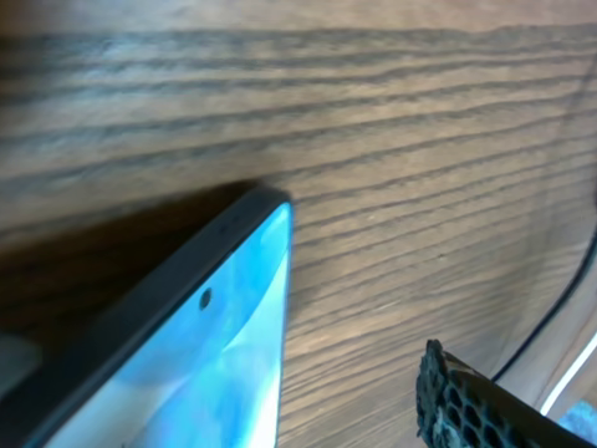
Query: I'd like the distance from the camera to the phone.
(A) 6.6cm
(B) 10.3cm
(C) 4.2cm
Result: A
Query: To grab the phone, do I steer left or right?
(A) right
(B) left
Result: B
